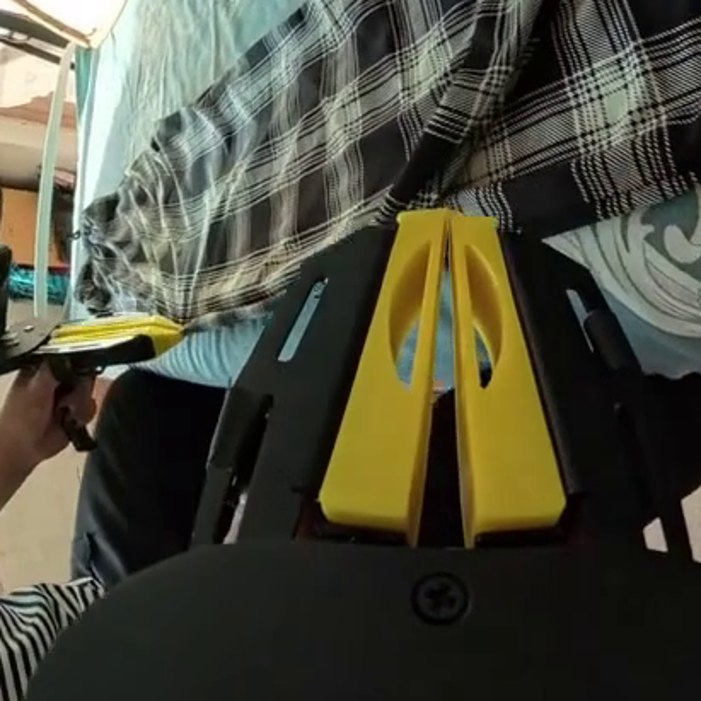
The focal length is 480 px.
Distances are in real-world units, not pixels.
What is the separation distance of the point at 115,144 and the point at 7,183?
225.7 centimetres

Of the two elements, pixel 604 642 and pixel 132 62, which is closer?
pixel 604 642

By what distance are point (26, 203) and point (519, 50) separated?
3093 millimetres

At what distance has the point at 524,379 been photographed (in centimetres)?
7.8

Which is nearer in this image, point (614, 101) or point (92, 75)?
point (614, 101)

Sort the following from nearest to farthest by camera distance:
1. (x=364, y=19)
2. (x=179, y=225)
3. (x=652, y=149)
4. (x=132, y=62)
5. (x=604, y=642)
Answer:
(x=604, y=642) < (x=652, y=149) < (x=364, y=19) < (x=179, y=225) < (x=132, y=62)

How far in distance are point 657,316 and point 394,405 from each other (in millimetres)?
149

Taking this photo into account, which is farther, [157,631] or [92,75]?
[92,75]

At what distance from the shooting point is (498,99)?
19.7 centimetres

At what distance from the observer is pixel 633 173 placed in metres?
0.153

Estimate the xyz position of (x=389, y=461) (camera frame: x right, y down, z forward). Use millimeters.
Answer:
(5, 16, 72)

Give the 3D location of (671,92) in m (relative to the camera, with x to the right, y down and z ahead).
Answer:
(0.127, -0.098, 0.143)

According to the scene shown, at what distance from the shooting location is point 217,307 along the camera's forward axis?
1.396 feet

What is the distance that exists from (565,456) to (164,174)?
24.25 inches

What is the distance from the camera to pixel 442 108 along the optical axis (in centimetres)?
20.3

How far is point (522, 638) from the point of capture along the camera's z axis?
0.047 metres

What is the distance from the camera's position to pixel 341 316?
9.0 centimetres

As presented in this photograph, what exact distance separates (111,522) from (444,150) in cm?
53.8

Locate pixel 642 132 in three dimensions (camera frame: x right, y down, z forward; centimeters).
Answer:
(11.5, -8.3, 15.3)

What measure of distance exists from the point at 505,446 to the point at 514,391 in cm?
1.0

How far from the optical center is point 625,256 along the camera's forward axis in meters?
0.168

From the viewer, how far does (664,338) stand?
0.577ft

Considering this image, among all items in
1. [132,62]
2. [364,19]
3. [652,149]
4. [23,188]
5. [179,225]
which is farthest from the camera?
[23,188]
